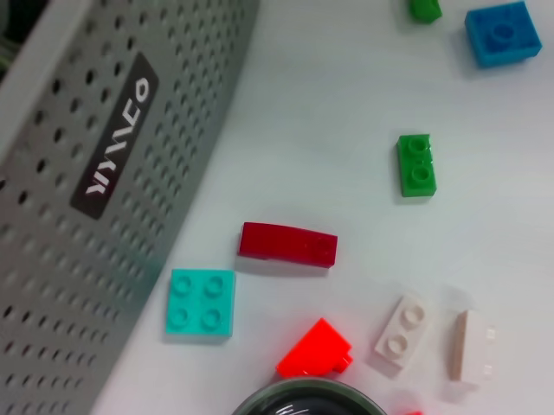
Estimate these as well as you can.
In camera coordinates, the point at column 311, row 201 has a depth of 10.9 inches.
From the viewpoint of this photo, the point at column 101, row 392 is 10.0 inches away.
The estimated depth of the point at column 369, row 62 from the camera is 11.9 inches.
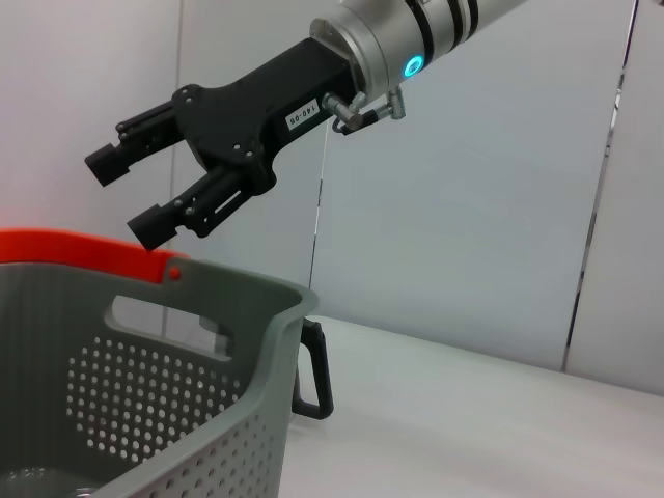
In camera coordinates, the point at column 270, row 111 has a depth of 15.3 inches.
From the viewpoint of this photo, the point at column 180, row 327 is 25.5 inches away.
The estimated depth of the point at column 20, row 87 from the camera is 18.1 inches.
